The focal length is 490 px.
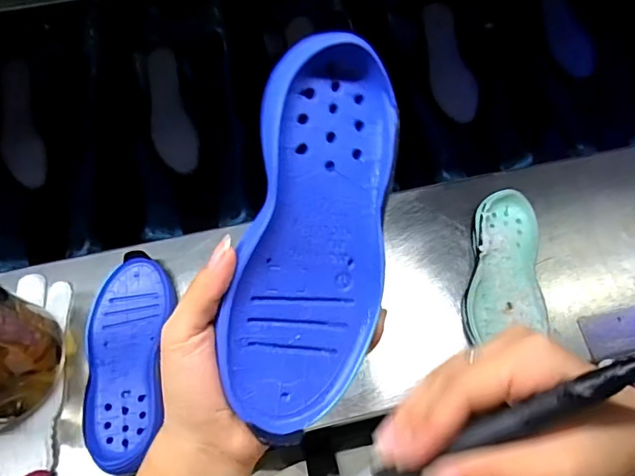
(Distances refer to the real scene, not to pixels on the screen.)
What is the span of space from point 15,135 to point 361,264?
0.613m

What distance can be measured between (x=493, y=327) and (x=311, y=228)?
12.23 inches

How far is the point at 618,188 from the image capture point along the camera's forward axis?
57.2cm

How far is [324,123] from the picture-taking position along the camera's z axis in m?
0.263

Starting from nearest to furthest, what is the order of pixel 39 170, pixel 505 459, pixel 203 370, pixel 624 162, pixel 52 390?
1. pixel 505 459
2. pixel 203 370
3. pixel 52 390
4. pixel 624 162
5. pixel 39 170

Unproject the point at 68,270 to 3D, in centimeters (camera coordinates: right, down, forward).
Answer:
(-28.0, 3.6, 58.1)

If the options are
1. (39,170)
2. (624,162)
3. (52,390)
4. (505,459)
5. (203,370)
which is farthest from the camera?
(39,170)

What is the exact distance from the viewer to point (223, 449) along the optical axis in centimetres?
25.0

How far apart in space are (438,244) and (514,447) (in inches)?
15.00

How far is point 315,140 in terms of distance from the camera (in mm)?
262

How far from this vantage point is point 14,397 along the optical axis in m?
0.492

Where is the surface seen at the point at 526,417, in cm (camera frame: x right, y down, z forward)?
(8.4, 7.2, 19.3)

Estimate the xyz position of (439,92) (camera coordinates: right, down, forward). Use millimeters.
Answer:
(173, -206, 681)

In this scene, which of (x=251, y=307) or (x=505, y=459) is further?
(x=251, y=307)

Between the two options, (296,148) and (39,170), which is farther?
(39,170)

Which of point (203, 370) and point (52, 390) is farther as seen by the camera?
point (52, 390)

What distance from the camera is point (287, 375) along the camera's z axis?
0.854ft

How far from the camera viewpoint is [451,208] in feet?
1.900

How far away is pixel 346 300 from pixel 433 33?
1.809ft

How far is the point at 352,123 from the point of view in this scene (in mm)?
268

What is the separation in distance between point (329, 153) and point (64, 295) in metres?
0.426

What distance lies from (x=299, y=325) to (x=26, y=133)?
1.938 ft

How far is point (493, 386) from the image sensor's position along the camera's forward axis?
198mm
